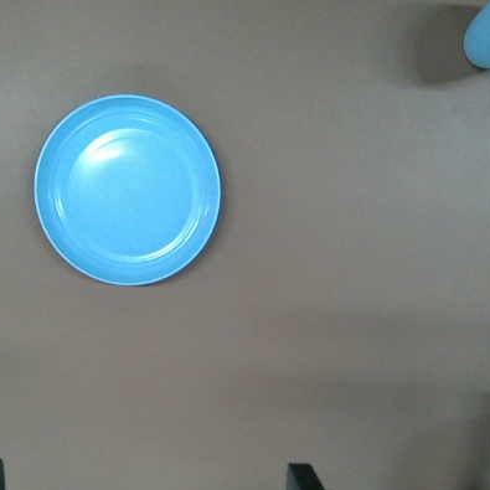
What is the distance between the camera and the blue plate at (127, 176)? Tell me briefly.
The camera is 20.6 in from the blue plate at (127, 176).
Give me the width of the blue plate at (127, 176), please. Tell me briefly.
Looks like 7.8 in.
